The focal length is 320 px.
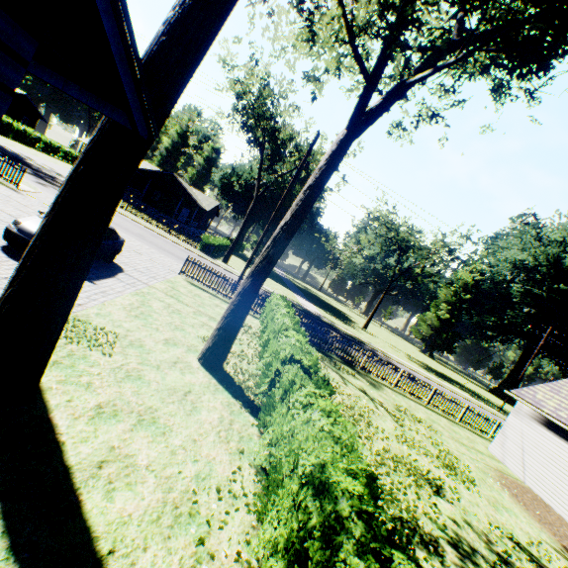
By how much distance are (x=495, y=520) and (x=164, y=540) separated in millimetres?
10687

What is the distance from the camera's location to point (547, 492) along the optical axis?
14702mm

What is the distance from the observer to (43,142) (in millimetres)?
48151

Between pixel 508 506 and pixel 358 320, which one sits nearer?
pixel 508 506

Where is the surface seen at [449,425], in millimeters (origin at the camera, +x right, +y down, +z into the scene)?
(9686, 8235, 18985)

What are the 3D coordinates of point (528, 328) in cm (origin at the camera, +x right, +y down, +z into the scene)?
(4315, 768, 5701)

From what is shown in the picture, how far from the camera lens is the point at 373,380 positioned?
19460 millimetres

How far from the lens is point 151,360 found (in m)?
8.03

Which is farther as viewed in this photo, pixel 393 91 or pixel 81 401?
pixel 393 91

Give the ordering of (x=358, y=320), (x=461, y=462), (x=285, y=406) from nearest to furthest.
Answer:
(x=285, y=406) < (x=461, y=462) < (x=358, y=320)

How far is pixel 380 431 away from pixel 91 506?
33.5 ft

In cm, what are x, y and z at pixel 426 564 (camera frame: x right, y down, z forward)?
(277, 548, 640)

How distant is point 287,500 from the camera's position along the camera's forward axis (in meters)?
4.80

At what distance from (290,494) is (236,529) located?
1.12 m

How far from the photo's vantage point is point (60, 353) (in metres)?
6.41

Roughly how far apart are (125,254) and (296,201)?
1138 centimetres

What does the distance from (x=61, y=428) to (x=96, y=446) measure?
1.93 feet

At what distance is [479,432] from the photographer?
2136 centimetres

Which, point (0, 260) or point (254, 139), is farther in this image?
point (254, 139)

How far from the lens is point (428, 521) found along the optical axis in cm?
791

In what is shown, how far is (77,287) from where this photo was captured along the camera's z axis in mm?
4923

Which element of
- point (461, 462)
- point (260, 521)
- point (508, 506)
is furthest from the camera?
point (461, 462)

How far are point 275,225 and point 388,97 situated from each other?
169ft
